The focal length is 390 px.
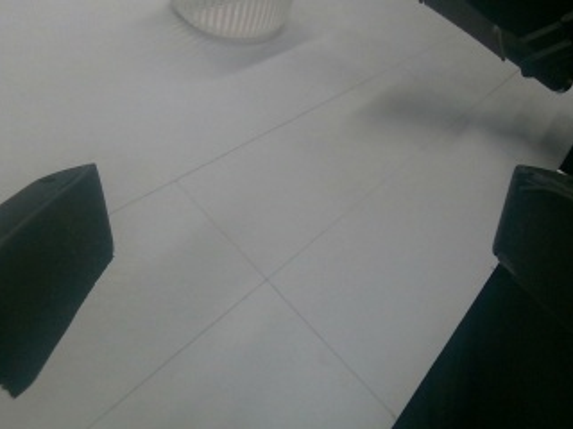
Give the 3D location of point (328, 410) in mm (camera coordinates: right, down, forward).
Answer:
(23, 106, 209)

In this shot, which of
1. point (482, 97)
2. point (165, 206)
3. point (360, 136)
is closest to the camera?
point (165, 206)

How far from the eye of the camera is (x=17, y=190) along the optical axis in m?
0.225

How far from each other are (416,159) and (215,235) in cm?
20.3

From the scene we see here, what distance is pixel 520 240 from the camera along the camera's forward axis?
3.20 inches

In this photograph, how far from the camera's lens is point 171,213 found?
248 mm

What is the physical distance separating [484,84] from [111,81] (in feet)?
1.373

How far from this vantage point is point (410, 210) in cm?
31.6

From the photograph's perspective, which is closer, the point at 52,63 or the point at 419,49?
the point at 52,63

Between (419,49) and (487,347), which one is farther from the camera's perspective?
(419,49)

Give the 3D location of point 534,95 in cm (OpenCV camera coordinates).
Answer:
(31.6, -15.2, 49.9)

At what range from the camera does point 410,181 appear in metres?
0.335

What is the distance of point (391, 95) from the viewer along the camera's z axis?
1.312ft

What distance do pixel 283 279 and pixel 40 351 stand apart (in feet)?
0.611

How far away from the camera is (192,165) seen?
0.903 ft

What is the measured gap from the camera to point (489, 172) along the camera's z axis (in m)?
0.378

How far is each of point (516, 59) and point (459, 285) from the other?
0.783 feet
